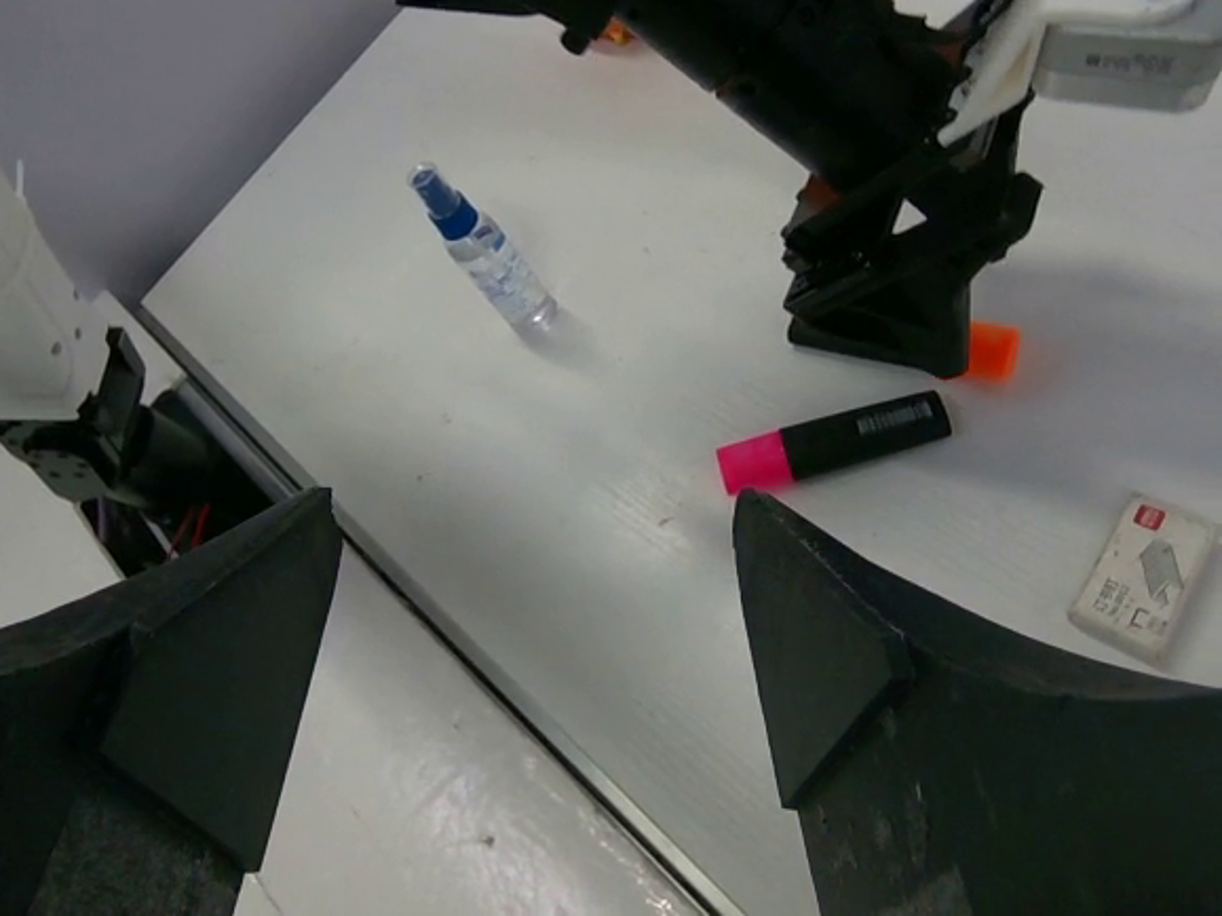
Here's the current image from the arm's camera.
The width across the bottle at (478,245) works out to 2.9cm.
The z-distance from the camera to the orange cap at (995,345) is 37.0cm.
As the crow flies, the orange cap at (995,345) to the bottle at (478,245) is 26.1cm.
